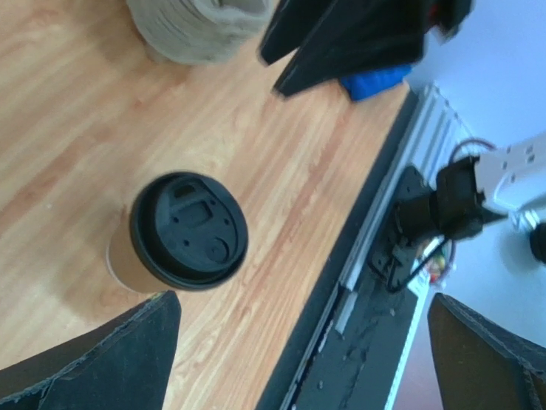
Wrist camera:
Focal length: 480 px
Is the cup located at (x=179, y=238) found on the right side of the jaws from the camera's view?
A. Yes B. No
B.
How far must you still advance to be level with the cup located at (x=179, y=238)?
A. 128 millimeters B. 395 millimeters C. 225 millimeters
A.
